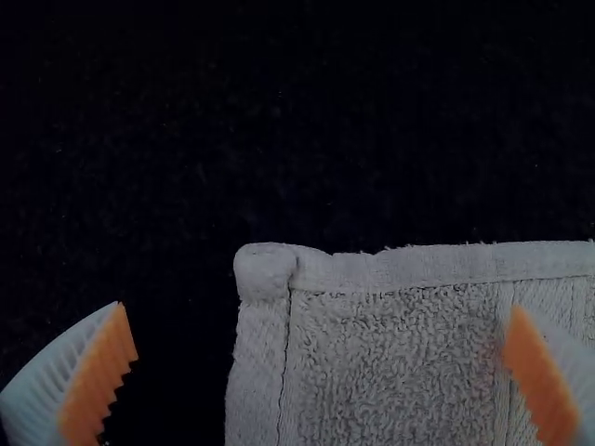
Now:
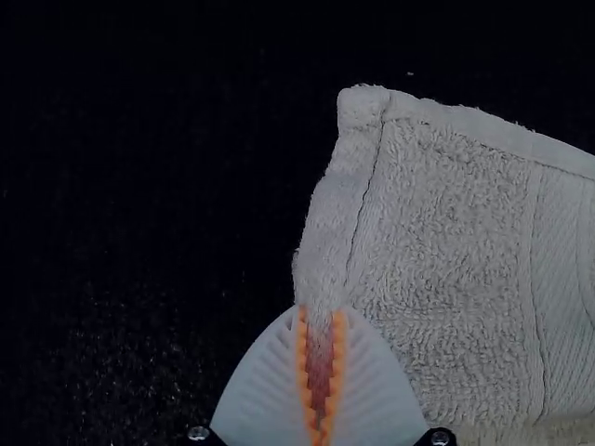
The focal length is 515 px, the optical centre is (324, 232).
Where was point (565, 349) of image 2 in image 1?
out of view
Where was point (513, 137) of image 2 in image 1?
moved
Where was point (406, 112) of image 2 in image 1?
moved
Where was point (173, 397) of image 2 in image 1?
out of view
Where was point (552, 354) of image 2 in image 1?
out of view
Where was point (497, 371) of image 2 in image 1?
out of view
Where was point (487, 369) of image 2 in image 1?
out of view
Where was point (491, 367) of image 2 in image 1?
out of view
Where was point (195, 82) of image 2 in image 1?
out of view
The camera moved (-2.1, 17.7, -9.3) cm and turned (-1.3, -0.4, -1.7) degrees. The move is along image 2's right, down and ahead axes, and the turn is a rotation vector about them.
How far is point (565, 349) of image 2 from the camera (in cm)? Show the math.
Match in image 1: out of view, so can't triangulate
Estimated depth ≈ 14.5 cm
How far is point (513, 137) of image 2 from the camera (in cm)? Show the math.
Match in image 1: it moved, so can't triangulate
Estimated depth ≈ 16.1 cm
